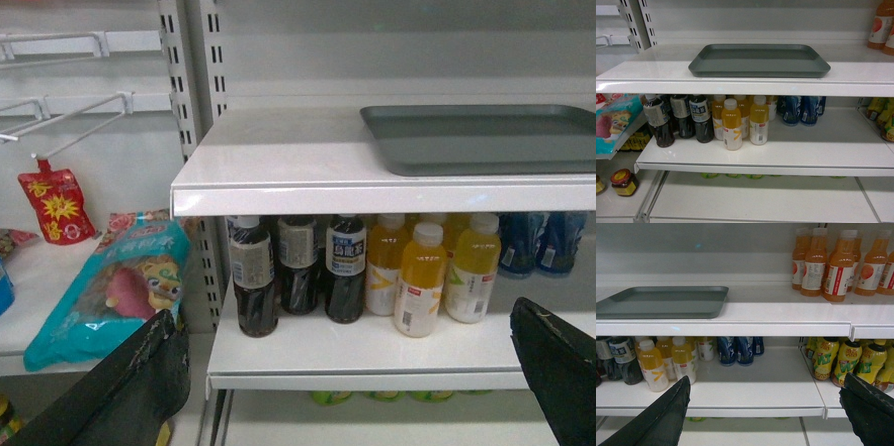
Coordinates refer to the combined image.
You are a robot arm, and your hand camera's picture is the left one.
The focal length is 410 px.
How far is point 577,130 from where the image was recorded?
1.925 feet

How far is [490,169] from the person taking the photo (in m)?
0.446

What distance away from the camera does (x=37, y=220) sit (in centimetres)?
83.0

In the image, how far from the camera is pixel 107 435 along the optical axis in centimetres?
7.0

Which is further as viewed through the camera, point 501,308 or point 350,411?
point 350,411

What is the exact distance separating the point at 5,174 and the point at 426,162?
2.611 feet

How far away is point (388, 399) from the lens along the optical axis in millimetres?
835

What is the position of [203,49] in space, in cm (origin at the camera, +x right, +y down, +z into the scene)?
(-16.6, -30.7, 71.5)

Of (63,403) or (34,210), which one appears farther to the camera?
(34,210)

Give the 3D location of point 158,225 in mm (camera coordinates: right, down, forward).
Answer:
(-267, 4, 778)

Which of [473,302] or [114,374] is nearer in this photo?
[114,374]

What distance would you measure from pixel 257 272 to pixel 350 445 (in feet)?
1.376

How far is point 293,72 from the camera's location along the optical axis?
72.4 cm

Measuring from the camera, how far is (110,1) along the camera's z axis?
2.170 ft

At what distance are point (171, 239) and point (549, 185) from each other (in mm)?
583

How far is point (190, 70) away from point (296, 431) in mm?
715

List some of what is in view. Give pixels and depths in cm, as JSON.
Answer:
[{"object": "snack bag", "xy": [116, 289], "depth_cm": 61.1}, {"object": "pouch", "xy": [58, 203], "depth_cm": 78.1}]

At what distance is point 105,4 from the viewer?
66.2cm
